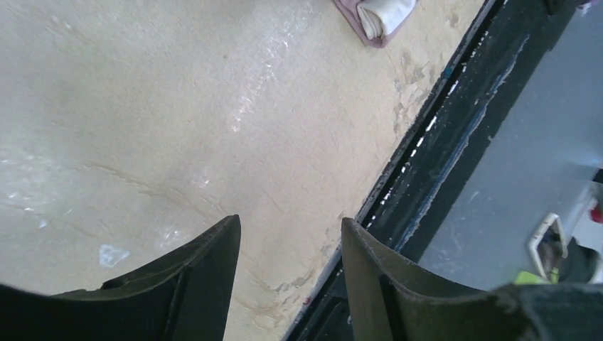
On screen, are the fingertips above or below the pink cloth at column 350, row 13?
In the 2D image, the fingertips are below the pink cloth at column 350, row 13.
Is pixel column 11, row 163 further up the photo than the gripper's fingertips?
Yes.
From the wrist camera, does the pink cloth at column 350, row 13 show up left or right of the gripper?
Pretty sure it's right.
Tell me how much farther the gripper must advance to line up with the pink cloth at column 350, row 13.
Approx. 6.7 inches.
